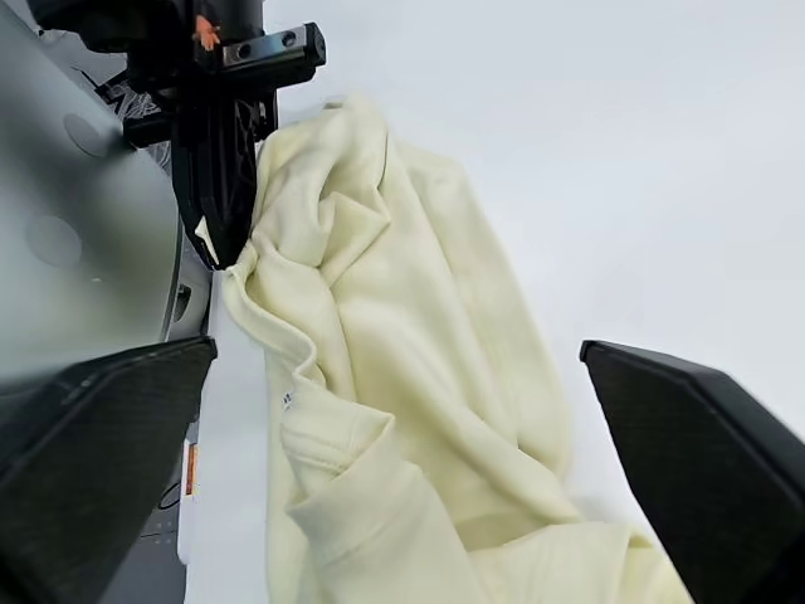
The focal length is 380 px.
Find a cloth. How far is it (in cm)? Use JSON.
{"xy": [420, 443], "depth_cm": 14.9}
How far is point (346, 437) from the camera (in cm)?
12.2
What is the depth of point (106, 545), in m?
0.06
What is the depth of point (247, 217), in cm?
17.7
